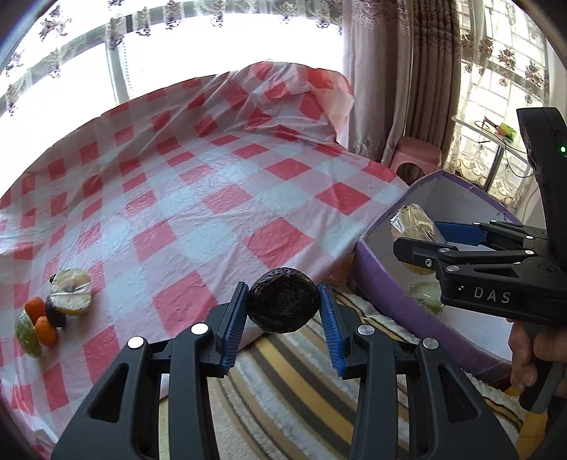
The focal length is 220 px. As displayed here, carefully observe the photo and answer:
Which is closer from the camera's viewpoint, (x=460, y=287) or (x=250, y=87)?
(x=460, y=287)

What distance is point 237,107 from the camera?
470 mm

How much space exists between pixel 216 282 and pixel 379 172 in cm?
28.8

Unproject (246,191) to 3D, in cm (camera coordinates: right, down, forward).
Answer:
(-5.3, -6.0, 29.6)

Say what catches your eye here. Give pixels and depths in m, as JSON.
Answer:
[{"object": "dark wrinkled fruit", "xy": [282, 300], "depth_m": 0.113}]

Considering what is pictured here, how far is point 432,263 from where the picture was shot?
0.370 feet

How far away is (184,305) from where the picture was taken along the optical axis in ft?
0.581

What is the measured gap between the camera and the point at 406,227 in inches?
5.98

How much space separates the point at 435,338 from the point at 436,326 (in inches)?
0.58

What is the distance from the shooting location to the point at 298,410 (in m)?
0.103

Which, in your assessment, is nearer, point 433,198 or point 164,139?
point 433,198

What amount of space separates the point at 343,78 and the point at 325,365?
51.1 cm

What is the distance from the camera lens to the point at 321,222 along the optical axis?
0.802ft

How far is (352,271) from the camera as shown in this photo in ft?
0.776

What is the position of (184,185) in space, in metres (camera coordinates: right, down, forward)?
(-0.164, -0.081, 0.324)

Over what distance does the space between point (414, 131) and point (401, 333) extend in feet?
5.235

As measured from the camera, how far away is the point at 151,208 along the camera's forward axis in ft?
0.944

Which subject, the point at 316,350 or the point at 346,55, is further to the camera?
the point at 346,55
